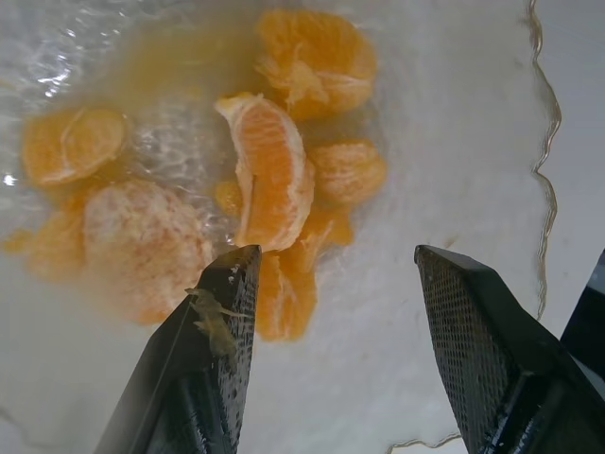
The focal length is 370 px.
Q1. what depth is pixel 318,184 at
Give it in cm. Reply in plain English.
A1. From the look of it, pixel 318,184 is 13.2 cm from the camera.

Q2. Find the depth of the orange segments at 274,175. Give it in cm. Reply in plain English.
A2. The z-distance from the camera to the orange segments at 274,175 is 12.3 cm.

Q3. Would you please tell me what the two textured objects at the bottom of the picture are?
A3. They are the two fingers of the gripper.

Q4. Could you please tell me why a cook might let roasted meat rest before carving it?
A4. Resting helps the meat hold on to its juices, so less is lost when it is carved.

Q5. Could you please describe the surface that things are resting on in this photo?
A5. They are resting on a pale, whitish surface that has a thin, wavy gold-coloured line near its edge.

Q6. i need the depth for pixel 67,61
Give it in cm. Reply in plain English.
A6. The estimated depth of pixel 67,61 from the camera is 12.0 cm.

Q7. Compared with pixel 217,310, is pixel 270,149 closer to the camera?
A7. nope

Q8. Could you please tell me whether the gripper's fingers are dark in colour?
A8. Yes, the gripper's fingers are black.

